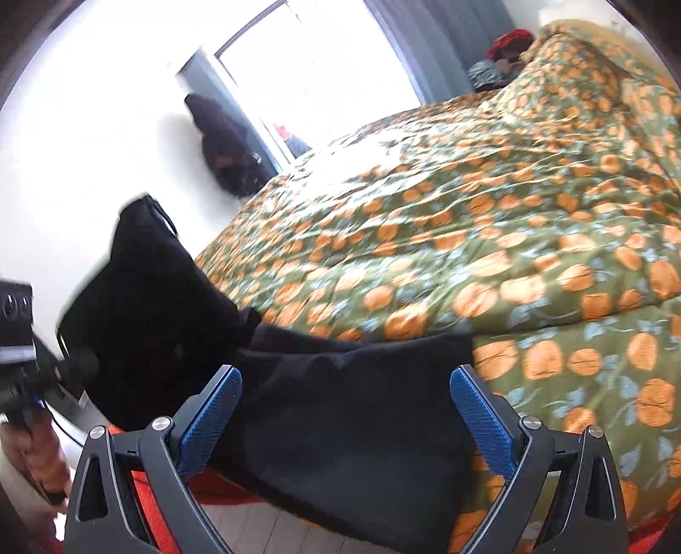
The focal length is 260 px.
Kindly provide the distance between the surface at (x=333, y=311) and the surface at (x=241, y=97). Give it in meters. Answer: about 3.055 meters
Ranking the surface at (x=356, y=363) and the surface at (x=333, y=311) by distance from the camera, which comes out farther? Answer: the surface at (x=333, y=311)
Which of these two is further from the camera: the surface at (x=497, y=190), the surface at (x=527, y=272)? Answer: the surface at (x=497, y=190)
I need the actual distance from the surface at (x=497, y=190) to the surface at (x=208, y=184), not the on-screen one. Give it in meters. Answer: about 2.590 meters
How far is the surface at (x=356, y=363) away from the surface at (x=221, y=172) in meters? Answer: about 2.628 meters
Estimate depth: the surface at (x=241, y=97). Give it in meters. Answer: about 2.119 meters
